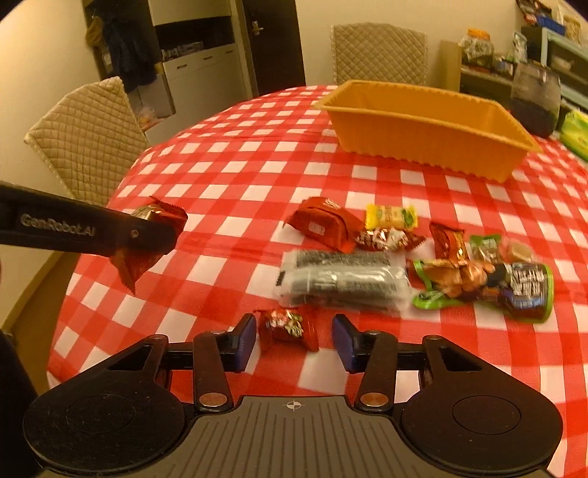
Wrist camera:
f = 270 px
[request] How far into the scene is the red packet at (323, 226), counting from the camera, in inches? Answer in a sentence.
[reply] Relative to the camera, the red packet at (323, 226) sits at a depth of 8.4 inches.
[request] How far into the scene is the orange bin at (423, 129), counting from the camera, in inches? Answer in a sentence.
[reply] Relative to the camera, the orange bin at (423, 129) sits at a depth of 9.6 inches.
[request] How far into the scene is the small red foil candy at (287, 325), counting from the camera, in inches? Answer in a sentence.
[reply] Relative to the camera, the small red foil candy at (287, 325) sits at a depth of 6.1 inches.
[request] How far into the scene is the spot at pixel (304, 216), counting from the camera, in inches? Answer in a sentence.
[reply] Relative to the camera, the spot at pixel (304, 216) sits at a depth of 8.5 inches.
